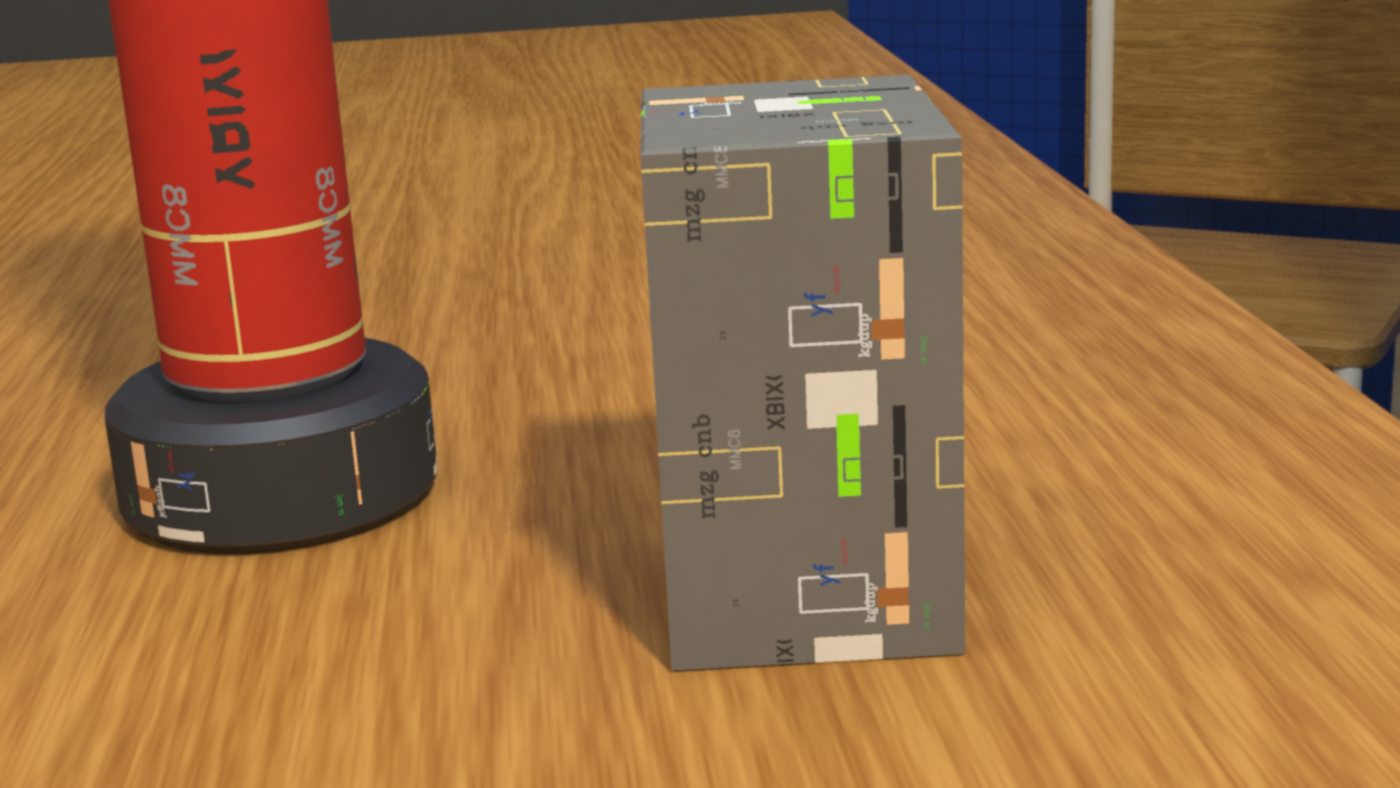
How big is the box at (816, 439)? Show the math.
Real size ≈ 13.0 cm
Opposite edges: (797, 81), (828, 662)
Apparent size = sqrt((828 - 797)^2 + (662 - 81)^2) = 582 px
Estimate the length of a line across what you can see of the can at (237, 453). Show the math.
Real size ≈ 8.2 cm
Opposite edges: (112, 468), (433, 432)
Apparent size = sqrt((433 - 112)^2 + (468 - 432)^2) = 323 px
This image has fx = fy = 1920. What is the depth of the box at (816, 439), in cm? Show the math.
Distance = focal length * real size / apparent size = 1920 * 13.0 / 582 = 42.9 cm
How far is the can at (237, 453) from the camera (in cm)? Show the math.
Distance = focal length * real size / apparent size = 1920 * 8.2 / 323 = 48.7 cm
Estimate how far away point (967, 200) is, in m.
0.82
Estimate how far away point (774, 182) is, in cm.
37.8
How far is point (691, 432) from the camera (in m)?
0.39
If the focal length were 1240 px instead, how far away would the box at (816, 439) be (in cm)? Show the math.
Distance = focal length * real size / apparent size = 1240 * 13.0 / 582 = 27.7 cm
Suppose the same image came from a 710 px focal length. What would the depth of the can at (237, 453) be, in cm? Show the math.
Distance = focal length * real size / apparent size = 710 * 8.2 / 323 = 18.0 cm
